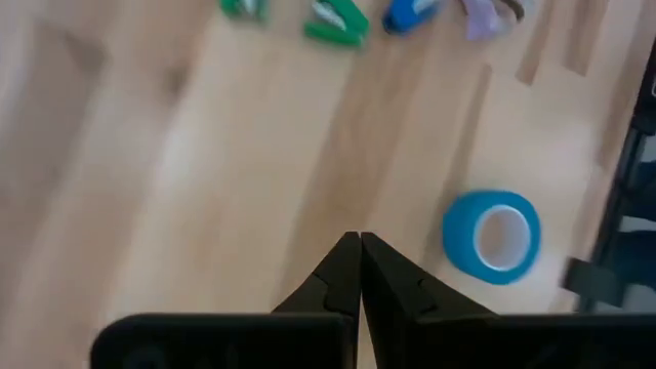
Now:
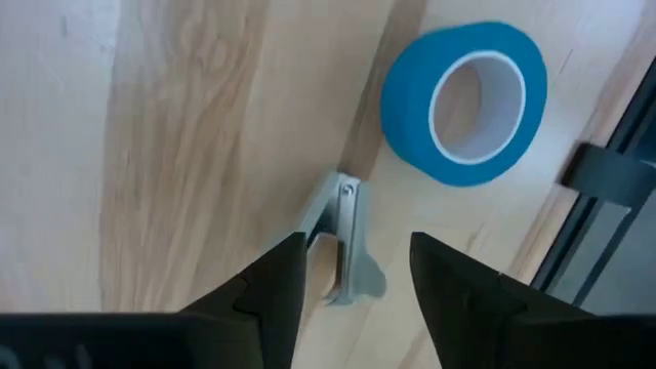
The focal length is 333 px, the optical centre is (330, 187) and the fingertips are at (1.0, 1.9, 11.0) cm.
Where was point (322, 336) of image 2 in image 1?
out of view
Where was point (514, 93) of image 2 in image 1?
[521, 230]
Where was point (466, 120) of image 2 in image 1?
[495, 244]
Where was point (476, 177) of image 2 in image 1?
[505, 279]
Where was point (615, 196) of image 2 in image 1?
[605, 298]
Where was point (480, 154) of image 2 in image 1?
[505, 264]
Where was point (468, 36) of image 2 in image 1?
[493, 199]
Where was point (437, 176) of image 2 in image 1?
[480, 277]
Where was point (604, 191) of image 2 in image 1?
[595, 294]
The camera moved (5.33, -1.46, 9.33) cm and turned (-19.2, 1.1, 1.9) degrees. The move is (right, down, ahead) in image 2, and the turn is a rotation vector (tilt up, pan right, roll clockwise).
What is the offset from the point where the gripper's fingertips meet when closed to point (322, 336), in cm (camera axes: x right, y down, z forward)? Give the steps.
Same point in image 1: out of view, so can't triangulate
Estimated depth ≈ 17.7 cm
Right of the camera = (x - centre x) × depth / focal length = (322 - 330) × 17.7 / 333 = -0.4 cm
Down from the camera = (y - centre y) × depth / focal length = (336 - 187) × 17.7 / 333 = 7.9 cm
Offset = (right, down, depth) - fingertips = (-0.4, 7.9, 17.7) - (1.0, 1.9, 11.0) = (-1.4, 6.0, 6.7) cm
Between the fingers? no
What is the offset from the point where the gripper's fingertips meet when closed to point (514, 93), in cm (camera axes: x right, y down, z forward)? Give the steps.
Same point in image 1: (521, 230)
Lens distortion: small
Without the rotation = (521, 230) rotated by (19.2, -1.1, -1.9) degrees = (515, 111)
Parallax in y = 111 - 93 = 18 px
Pixels from centre = 111 - 187 = -76 px
Depth = (focal length × move down - pixels from centre × move ahead) / parallax = (333 × (-1.46) - (-76) × 9.33) / 18 = (-486.18 - (-709.08)) / 18 = 222.9 / 18 = 12.4 cm
Right of the camera = (x - centre x) × depth / focal length = (514 - 330) × 12.4 / 333 = 6.9 cm
Down from the camera = (y - centre y) × depth / focal length = (93 - 187) × 12.4 / 333 = -3.5 cm
Offset = (right, down, depth) - fingertips = (6.9, -3.5, 12.4) - (1.0, 1.9, 11.0) = (5.9, -5.4, 1.4) cm
Between the fingers? no
